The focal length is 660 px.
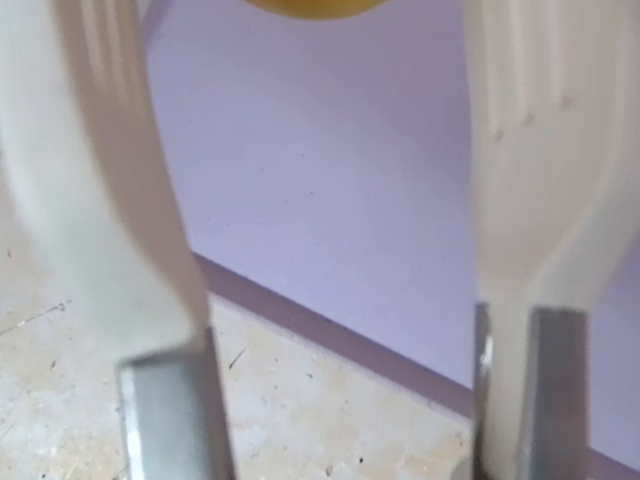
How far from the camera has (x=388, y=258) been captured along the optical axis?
9.98 inches

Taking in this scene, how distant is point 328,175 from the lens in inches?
9.91

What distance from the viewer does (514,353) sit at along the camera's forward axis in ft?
0.227

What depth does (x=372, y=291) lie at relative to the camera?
0.254m

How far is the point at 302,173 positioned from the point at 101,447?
0.388ft

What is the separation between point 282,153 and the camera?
0.251 metres

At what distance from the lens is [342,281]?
0.834 feet

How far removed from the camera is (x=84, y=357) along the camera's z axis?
0.852 ft

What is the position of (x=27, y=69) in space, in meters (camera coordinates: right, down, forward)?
(-0.022, -0.012, 0.051)

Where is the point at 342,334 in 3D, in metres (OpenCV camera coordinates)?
(0.010, 0.031, 0.256)

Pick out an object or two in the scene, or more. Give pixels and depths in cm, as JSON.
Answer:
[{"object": "lilac tray", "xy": [340, 133], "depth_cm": 25.1}]

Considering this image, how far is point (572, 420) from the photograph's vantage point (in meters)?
0.068
